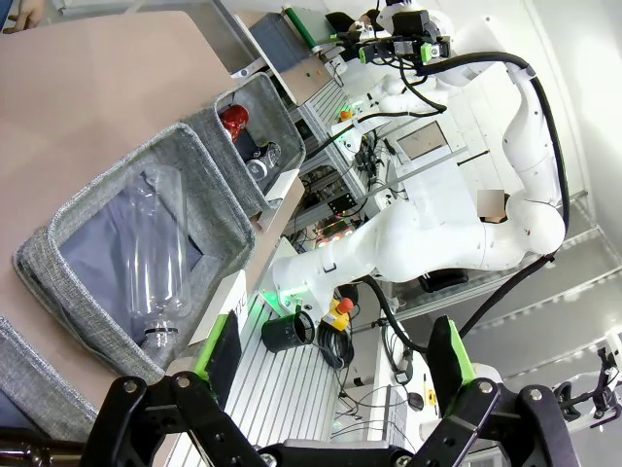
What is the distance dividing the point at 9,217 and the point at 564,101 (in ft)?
12.257

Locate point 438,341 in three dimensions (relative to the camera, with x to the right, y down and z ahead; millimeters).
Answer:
(51, 41, 131)

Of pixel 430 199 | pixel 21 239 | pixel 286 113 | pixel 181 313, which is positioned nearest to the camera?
pixel 21 239

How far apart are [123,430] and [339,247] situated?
0.789 meters

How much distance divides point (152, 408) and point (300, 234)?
86.40 inches

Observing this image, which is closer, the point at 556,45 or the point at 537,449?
the point at 537,449

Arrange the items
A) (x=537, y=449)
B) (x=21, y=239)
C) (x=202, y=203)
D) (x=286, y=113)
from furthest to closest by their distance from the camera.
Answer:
(x=286, y=113)
(x=202, y=203)
(x=21, y=239)
(x=537, y=449)

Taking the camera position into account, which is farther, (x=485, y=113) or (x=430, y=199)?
(x=485, y=113)

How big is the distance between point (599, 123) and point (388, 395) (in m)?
2.850

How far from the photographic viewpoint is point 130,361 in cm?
31.3

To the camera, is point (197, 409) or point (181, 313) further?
point (181, 313)

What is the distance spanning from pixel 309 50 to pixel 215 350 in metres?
2.174

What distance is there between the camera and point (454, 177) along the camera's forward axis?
1.928 metres

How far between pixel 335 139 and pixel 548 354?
2.480 m

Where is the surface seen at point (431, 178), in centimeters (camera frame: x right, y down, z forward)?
(69.9, -35.1, 196.0)

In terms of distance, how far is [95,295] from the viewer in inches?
14.21

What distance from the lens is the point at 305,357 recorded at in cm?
93.3

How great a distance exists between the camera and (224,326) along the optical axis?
132 mm

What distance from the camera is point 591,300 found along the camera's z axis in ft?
7.895

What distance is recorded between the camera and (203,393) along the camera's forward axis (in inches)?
3.70

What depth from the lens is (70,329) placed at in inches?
12.25

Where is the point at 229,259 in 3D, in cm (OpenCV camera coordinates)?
(-12.9, 3.2, 55.0)

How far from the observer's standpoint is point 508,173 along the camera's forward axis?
3.032 meters
